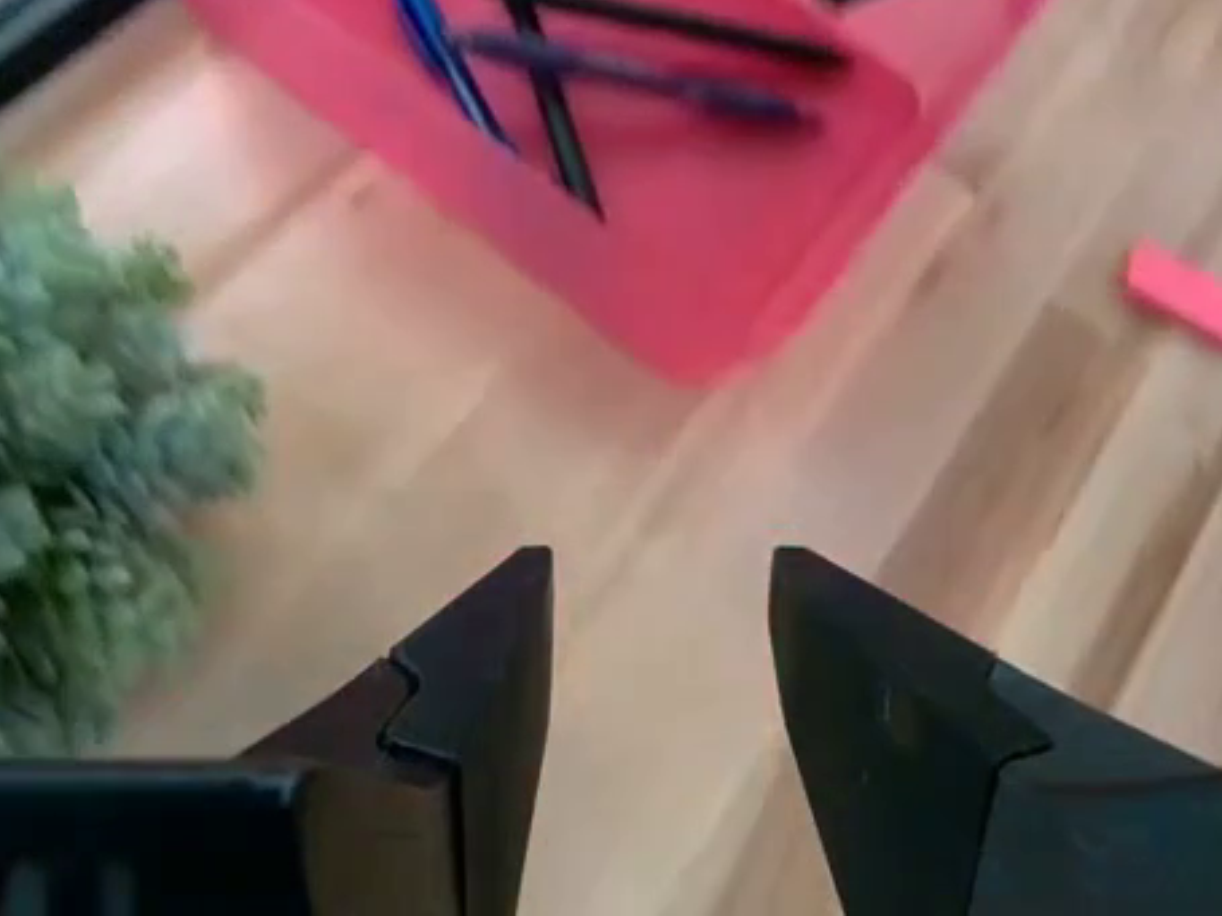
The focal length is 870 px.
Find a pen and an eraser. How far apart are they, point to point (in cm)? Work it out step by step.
Pen: pixel (731, 98), depth ≈ 31.9 cm
Eraser: pixel (1177, 288), depth ≈ 32.9 cm
Gap in the image plane ≈ 18.5 cm
Depth gap = 32.9 - 31.9 = 1.0 cm
Straight-line distance = sqrt(gap in the image plane^2 + depth gap^2) = sqrt(18.5^2 + 1.0^2) = 18.5 cm
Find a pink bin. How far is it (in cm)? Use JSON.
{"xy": [742, 205], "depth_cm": 31.7}
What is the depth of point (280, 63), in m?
0.288
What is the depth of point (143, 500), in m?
0.165
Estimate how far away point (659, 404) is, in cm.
29.0
